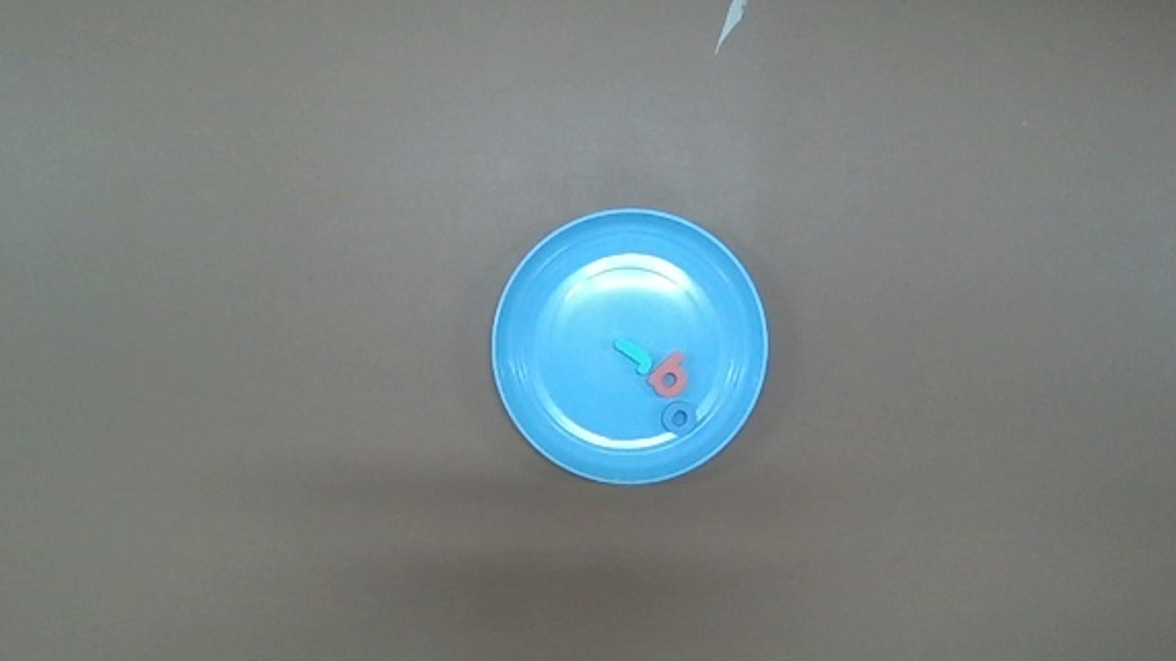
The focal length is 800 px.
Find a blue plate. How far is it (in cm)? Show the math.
Location: (631, 324)
Edge pixels: (532, 444), (726, 250)
Size in the image = sqrt((726 - 532)^2 + (444 - 250)^2) = 274 px
Physical size ≈ 19.7 cm
Depth = focal length * physical size / size in the image = 800 * 19.7 / 274 = 57.5 cm
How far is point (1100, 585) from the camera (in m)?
0.614
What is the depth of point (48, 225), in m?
0.581
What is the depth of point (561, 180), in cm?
58.2
